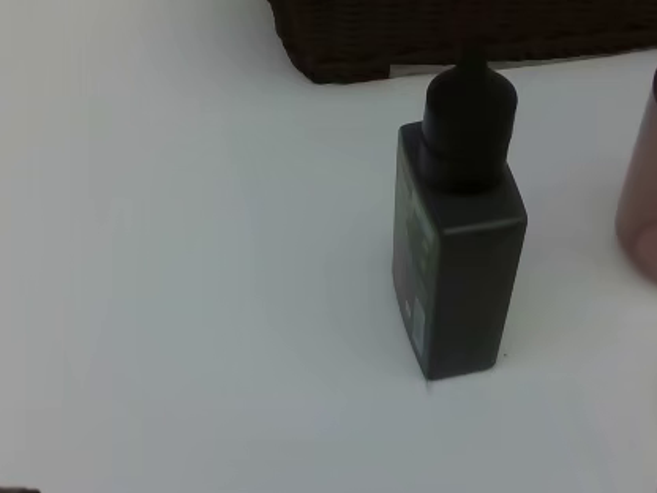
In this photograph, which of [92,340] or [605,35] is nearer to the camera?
[92,340]

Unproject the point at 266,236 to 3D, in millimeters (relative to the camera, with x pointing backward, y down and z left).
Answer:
(-487, -5, 32)

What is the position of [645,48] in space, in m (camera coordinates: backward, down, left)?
(-0.566, -0.114, -0.183)

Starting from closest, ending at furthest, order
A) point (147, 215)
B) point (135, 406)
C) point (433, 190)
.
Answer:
point (433, 190)
point (135, 406)
point (147, 215)

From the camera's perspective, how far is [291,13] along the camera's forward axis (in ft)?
1.668

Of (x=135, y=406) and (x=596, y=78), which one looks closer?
(x=135, y=406)

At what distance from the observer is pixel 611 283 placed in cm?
46.4

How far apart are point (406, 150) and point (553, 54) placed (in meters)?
0.222

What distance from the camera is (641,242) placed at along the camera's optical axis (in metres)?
0.449

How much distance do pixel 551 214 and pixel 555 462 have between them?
0.141 m

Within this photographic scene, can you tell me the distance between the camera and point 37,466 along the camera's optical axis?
15.88 inches

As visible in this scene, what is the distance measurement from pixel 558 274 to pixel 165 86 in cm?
25.1

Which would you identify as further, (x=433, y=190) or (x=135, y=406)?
(x=135, y=406)

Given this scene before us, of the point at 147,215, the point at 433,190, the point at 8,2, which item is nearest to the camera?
the point at 433,190

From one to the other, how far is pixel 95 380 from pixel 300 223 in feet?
0.429

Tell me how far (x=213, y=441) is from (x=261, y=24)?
0.291 m

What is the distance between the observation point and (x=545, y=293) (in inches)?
18.14

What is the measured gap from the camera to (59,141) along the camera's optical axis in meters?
0.533

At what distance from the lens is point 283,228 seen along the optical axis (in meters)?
0.490

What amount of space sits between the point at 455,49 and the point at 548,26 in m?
0.052

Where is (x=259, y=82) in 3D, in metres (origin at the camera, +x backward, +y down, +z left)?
(-0.563, -0.096, 0.040)

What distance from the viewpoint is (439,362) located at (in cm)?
41.8

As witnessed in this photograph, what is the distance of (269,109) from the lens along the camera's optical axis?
548mm
